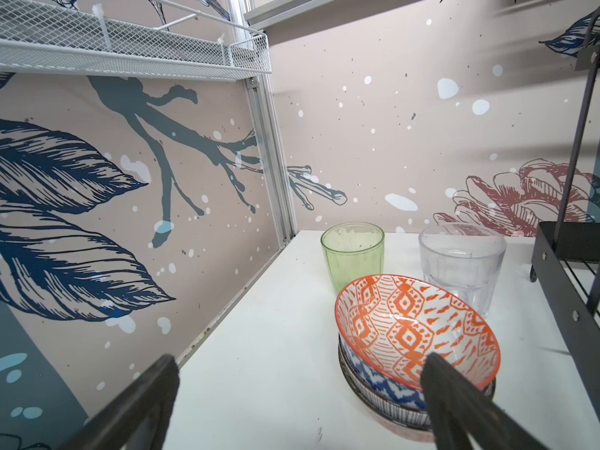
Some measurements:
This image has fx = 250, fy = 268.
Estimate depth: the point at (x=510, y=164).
43.4 cm

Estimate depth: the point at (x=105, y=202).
29.9 cm

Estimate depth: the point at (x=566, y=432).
19.6 cm

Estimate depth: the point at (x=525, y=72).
38.6 cm

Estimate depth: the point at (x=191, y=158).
40.7 cm

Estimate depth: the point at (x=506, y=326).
28.3 cm

